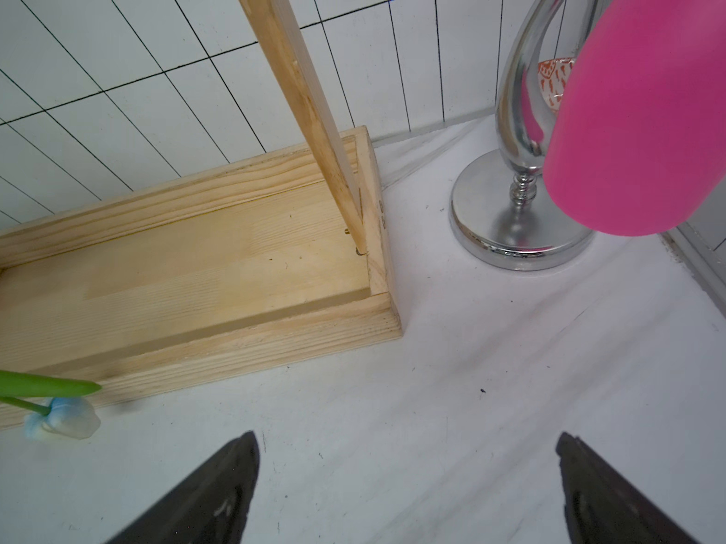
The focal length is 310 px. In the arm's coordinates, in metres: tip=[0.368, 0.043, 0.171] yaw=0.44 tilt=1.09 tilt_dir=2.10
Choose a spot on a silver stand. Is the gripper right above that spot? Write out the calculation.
Silver stand: at (517, 230)
Going straight down, the gripper lands at: (444, 490)
Gap right in the image ≈ 0.084 m
Gap up in the image ≈ 0.193 m
Image right, in the arm's axes = (cos(yaw), sin(yaw)) = (cos(0.44), sin(0.44)) = (0.905, 0.426)
Image up, in the arm's axes = (-sin(yaw), cos(yaw)) = (-0.426, 0.905)
Move = gap right · image right + gap up · image up = 0.084 · (0.905, 0.426) + 0.193 · (-0.426, 0.905) = (-0.006, 0.210) m
New position = tip + move = (0.368, 0.043) + (-0.006, 0.210) = (0.362, 0.253) m
Length of the move = √((-0.006)² + 0.210²) = 0.210 m
Lined up (within 0.02 m)? 0.210 ≥ 0.02, so no
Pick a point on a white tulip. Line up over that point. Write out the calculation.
White tulip: at (64, 418)
Going straight down, the gripper lands at: (444, 490)
Gap right in the image ≈ -0.294 m
Gap up in the image ≈ 0.042 m
Image right, in the arm's axes = (cos(yaw), sin(yaw)) = (cos(0.44), sin(0.44)) = (0.905, 0.426)
Image up, in the arm's axes = (-sin(yaw), cos(yaw)) = (-0.426, 0.905)
Move = gap right · image right + gap up · image up = -0.294 · (0.905, 0.426) + 0.042 · (-0.426, 0.905) = (-0.284, -0.087) m
New position = tip + move = (0.368, 0.043) + (-0.284, -0.087) = (0.084, -0.044) m
Length of the move = √((-0.284)² + (-0.087)²) = 0.297 m
Lined up before moving (within 0.02 m)? 0.297 ≥ 0.02, so no
